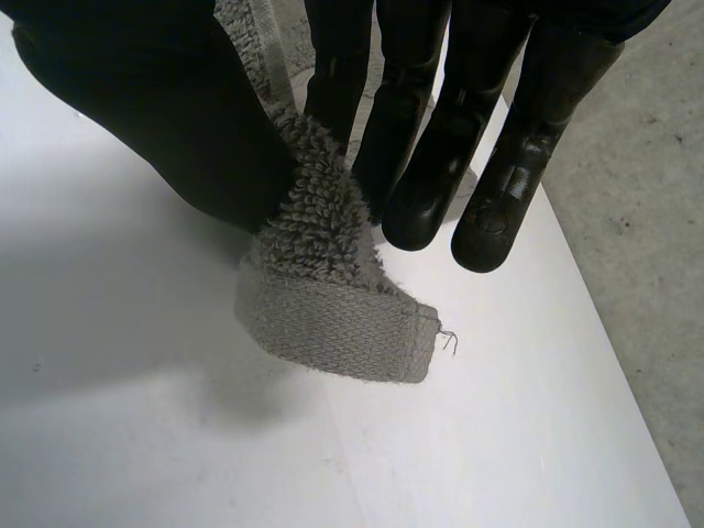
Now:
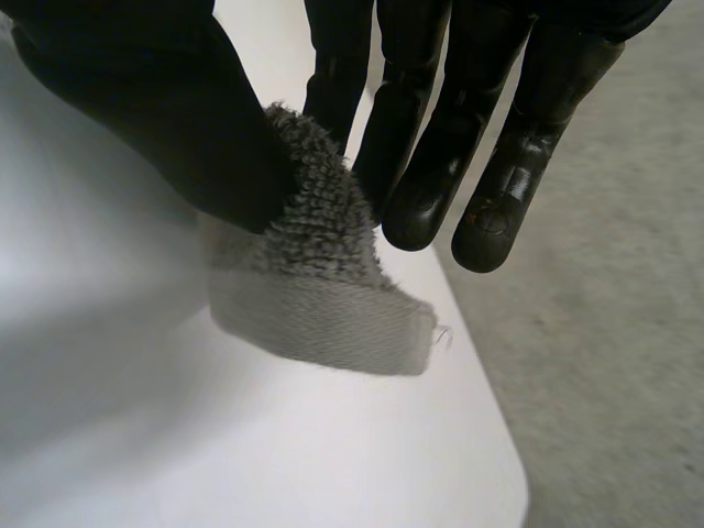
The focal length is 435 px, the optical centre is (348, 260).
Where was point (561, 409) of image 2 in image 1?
out of view
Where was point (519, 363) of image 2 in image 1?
[695, 414]
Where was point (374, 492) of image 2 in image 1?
out of view
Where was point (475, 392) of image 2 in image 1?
[641, 445]
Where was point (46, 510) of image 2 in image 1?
out of view
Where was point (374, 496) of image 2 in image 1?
out of view
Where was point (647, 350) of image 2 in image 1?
out of view
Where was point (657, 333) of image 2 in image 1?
out of view
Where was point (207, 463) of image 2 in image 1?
out of view
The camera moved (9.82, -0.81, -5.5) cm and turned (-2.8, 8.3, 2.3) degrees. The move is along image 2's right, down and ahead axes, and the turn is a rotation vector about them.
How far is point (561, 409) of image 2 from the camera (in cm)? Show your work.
Same point in image 1: out of view, so can't triangulate
Depth ≈ 63.5 cm
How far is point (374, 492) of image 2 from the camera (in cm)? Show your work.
Same point in image 1: out of view, so can't triangulate
Depth ≈ 37.0 cm
